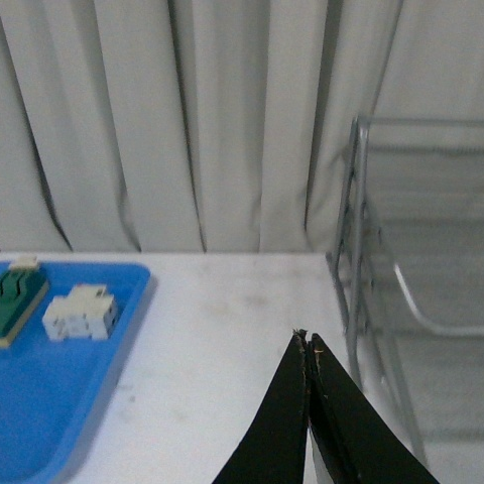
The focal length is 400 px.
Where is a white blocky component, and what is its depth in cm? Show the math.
Location: (81, 315)
Edges: (45, 313), (116, 311)
Size in pixels = √((116 - 45)² + (313 - 311)²) = 71 px
Real size ≈ 8.4 cm
Depth = focal length · real size / size in pixels = 400 · 8.4 / 71 = 47.3 cm
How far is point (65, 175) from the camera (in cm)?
58.8
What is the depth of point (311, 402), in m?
0.080
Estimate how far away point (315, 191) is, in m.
0.602
